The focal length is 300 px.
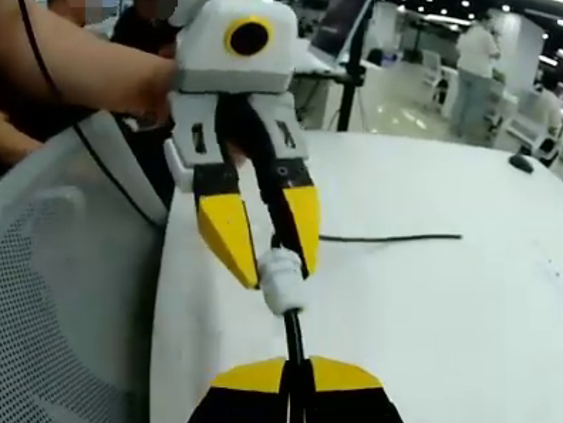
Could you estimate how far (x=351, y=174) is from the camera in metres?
0.54

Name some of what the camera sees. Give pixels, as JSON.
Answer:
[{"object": "limp cable", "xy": [295, 361]}]

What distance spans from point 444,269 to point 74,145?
1.541ft

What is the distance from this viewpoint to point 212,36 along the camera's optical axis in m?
0.15

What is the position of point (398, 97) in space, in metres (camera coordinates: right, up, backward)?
(1.906, 1.852, -4.397)

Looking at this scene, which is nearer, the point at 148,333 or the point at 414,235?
the point at 148,333

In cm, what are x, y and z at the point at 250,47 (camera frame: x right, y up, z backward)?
(-1.9, 9.9, -16.2)

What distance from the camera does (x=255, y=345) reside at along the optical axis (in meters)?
0.26

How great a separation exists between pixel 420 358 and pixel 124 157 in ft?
1.31

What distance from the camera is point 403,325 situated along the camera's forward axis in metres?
0.28

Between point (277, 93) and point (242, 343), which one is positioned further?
point (242, 343)

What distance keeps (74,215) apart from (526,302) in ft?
1.85

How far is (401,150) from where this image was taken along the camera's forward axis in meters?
0.66

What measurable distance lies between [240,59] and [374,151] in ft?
1.71

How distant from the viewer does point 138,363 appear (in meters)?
0.23

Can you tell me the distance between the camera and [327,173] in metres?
0.53

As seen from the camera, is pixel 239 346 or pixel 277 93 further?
pixel 239 346

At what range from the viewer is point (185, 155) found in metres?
0.16
